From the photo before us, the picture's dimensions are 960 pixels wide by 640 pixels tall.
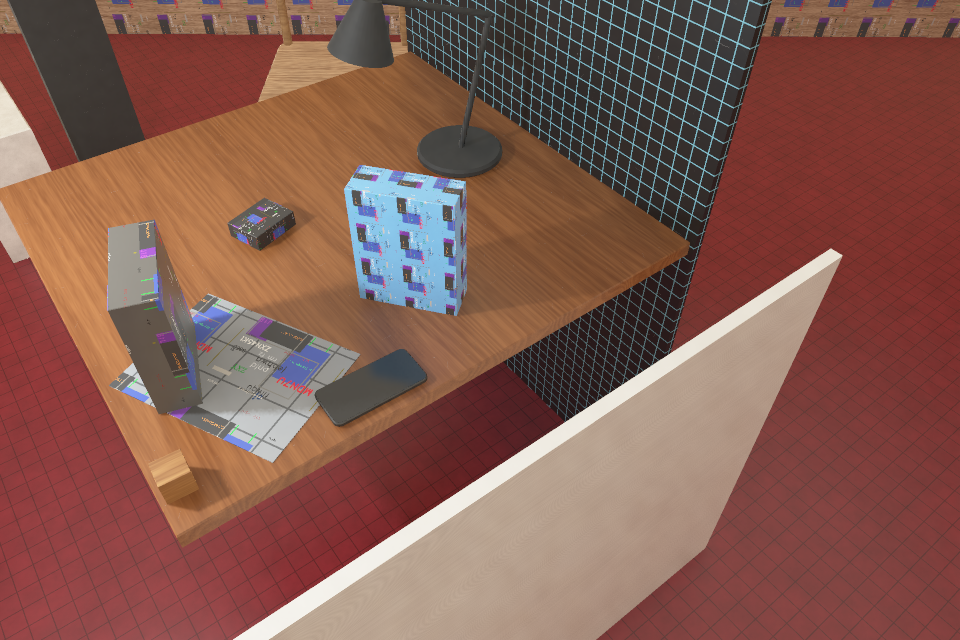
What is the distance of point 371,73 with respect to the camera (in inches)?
66.90

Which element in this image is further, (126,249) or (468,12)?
(468,12)

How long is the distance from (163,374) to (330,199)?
0.507 m

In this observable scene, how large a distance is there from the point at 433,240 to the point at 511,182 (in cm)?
39.6

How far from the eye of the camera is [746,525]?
1.762 meters

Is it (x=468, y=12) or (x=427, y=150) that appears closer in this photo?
(x=468, y=12)

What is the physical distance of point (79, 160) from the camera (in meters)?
2.681

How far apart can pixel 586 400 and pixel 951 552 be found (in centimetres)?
89.3

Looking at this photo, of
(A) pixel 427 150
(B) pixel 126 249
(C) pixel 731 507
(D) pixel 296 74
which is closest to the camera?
(B) pixel 126 249

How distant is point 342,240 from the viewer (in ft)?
4.243

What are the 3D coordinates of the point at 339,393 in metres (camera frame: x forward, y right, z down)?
(1.049, -0.196, 0.103)

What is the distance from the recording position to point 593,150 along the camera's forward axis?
1.397 metres

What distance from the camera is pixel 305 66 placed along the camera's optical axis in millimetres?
2335

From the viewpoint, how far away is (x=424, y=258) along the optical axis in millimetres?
1098

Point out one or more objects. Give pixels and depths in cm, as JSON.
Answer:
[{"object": "box", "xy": [261, 223], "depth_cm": 127.6}]

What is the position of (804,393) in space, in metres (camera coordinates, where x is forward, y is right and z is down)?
(2.038, 0.880, 0.199)

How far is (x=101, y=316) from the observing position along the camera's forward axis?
1162 mm

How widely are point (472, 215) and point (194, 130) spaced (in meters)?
0.629
